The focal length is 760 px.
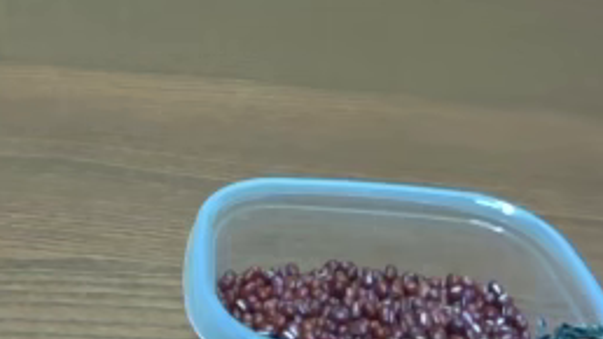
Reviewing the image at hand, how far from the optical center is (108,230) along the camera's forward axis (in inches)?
16.75

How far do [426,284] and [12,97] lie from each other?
1.125 ft

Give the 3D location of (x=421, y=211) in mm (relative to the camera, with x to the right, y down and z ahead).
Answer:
(52, 18, 366)

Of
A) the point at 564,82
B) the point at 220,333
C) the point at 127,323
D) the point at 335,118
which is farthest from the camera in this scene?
the point at 564,82

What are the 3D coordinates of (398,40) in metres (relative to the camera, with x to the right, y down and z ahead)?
(0.075, -0.103, 0.624)

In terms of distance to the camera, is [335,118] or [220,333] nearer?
[220,333]

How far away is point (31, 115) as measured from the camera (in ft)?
1.730

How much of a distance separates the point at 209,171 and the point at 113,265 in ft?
0.376

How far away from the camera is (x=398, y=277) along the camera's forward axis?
0.370m

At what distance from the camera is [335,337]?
0.331 meters

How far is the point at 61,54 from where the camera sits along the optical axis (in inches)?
23.75

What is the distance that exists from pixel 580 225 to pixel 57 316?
12.64 inches

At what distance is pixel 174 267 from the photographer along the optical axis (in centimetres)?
40.7

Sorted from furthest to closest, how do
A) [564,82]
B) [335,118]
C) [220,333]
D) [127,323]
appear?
[564,82]
[335,118]
[127,323]
[220,333]

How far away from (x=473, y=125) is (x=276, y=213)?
0.297 m

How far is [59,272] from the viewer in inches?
15.23

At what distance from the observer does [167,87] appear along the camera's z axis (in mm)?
597

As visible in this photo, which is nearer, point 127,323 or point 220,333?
point 220,333

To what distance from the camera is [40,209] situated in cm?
43.0

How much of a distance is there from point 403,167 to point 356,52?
128mm

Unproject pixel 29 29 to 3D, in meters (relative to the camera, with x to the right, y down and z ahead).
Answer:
(-0.223, -0.114, 0.590)

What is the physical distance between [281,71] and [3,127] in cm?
23.2
